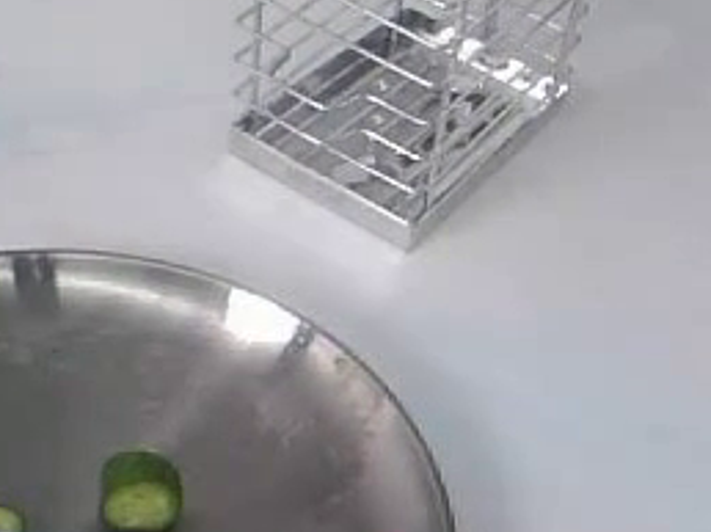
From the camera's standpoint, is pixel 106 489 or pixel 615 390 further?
pixel 615 390

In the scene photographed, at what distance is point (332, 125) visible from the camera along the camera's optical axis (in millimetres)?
646

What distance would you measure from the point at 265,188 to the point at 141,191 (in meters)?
0.05

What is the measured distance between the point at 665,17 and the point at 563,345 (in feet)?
1.02

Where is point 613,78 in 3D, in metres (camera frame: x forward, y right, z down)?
(0.727, 0.139, -0.101)

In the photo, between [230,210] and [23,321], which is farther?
[230,210]

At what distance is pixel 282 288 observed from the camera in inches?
22.01

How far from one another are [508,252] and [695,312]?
0.282ft

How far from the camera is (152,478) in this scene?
0.45 metres

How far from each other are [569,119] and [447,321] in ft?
0.59

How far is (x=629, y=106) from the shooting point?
2.317ft

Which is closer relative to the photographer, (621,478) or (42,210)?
(621,478)

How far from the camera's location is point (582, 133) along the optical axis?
26.73 inches

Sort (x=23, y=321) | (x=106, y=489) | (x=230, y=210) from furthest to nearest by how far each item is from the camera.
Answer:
(x=230, y=210) > (x=23, y=321) > (x=106, y=489)

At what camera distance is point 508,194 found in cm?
63.1

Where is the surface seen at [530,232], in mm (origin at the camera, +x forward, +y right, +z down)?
(611, 79, -15)

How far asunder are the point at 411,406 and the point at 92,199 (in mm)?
173

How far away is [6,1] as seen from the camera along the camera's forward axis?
27.65 inches

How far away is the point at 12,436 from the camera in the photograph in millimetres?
480

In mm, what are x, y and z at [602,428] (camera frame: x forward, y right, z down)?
(518, 95, 63)

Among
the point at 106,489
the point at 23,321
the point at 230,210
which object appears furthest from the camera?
the point at 230,210

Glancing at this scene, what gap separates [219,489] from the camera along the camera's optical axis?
0.47 meters

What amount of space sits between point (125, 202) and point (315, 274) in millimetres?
89
